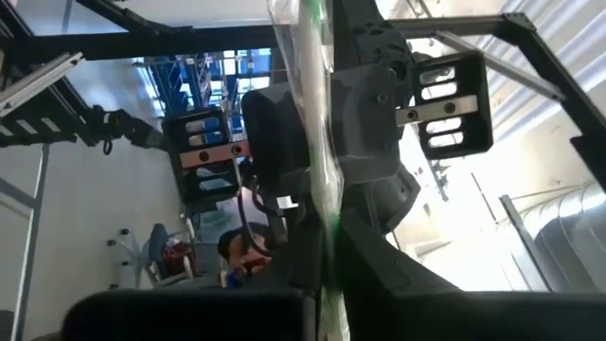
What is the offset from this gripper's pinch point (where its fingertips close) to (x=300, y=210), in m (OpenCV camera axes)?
(-0.013, 0.006, 0.094)

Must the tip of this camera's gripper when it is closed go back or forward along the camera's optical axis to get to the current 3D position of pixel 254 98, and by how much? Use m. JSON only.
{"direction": "forward", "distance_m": 0.039}

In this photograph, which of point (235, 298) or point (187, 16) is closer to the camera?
point (235, 298)

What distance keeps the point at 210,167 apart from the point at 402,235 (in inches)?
114.65

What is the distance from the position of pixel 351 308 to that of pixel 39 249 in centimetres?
237.3

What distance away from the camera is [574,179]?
5.827 feet

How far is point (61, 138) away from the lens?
2.199 ft

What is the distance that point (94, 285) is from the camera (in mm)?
2314

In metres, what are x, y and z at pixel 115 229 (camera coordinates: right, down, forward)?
(-1.766, 0.522, 2.831)

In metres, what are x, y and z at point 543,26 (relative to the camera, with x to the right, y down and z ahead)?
(1.145, -0.706, 1.453)

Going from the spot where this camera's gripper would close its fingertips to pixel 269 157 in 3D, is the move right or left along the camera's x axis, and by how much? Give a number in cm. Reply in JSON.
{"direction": "left", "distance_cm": 2.8}

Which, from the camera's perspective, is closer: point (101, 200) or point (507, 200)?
point (507, 200)

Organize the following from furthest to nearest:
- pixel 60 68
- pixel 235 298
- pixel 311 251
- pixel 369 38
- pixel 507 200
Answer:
pixel 507 200 → pixel 60 68 → pixel 369 38 → pixel 311 251 → pixel 235 298

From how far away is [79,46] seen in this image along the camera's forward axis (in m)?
0.513

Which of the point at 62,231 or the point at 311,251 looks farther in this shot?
the point at 62,231

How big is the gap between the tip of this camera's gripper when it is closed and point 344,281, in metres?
0.026

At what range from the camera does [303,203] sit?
0.202 m

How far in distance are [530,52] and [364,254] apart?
84.1 centimetres

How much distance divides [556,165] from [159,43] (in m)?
2.229

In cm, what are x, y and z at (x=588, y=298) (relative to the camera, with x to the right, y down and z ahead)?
(3.2, 1.4, 3.5)

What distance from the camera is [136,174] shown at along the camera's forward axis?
364.0cm

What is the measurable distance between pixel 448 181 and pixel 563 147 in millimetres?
696

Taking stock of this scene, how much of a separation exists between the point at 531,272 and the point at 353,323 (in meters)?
2.194

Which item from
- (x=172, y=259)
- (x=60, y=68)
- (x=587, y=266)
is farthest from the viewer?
(x=172, y=259)

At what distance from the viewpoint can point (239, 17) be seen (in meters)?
4.255

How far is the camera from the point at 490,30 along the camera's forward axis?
28.05 inches

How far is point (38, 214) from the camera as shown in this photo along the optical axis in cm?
184.2
